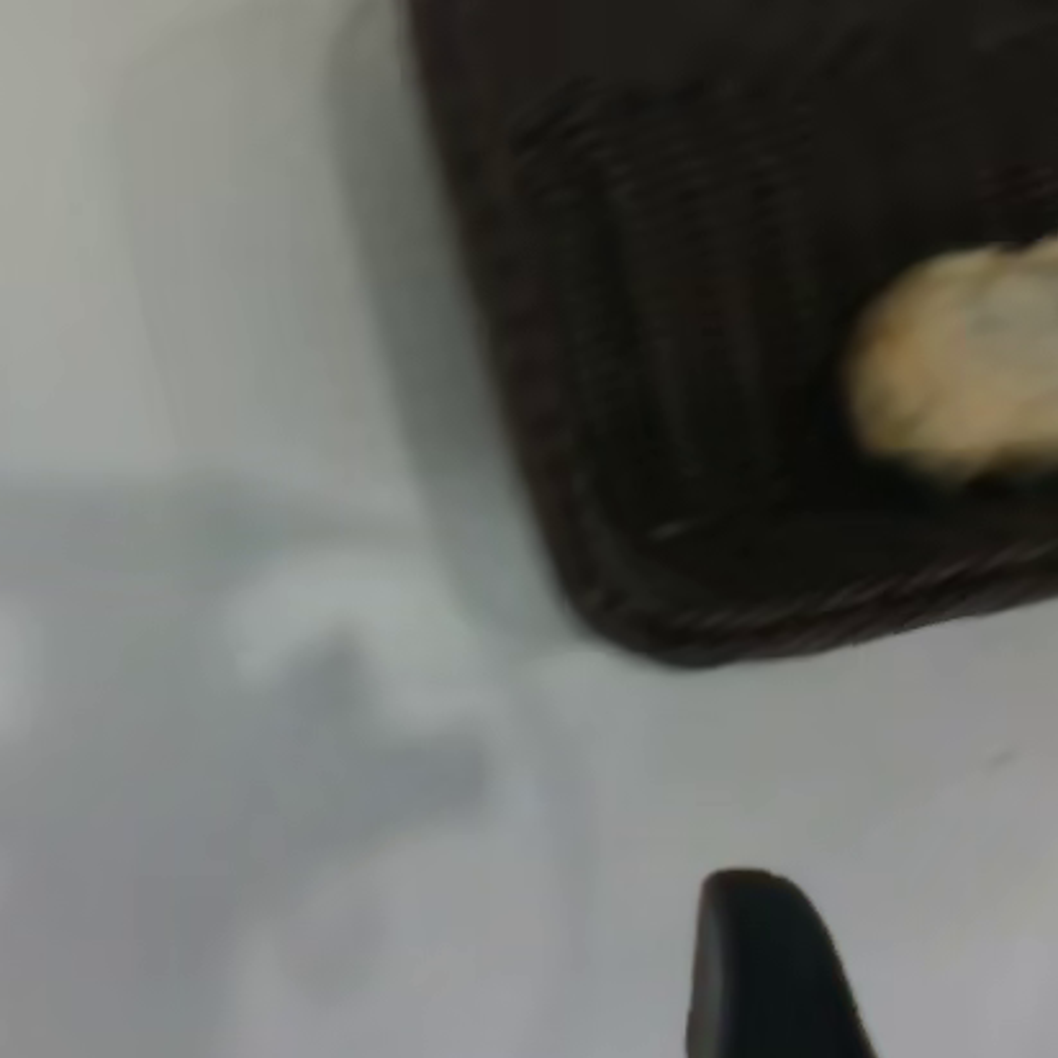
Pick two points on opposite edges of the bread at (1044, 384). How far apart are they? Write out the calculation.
Real span ≈ 5.8 cm
Endpoints: (1023, 250), (1057, 465)
Span in the image = sqrt((1057 - 1023)^2 + (465 - 250)^2) = 218 px
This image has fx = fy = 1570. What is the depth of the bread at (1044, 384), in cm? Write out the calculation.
Depth = focal length * real span / span in the image = 1570 * 5.8 / 218 = 41.8 cm
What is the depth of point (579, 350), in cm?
44.8
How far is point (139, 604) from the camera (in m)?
0.45
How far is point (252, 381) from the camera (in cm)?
45.2
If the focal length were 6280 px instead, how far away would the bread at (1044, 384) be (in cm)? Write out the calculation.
Depth = focal length * real span / span in the image = 6280 * 5.8 / 218 = 167.1 cm
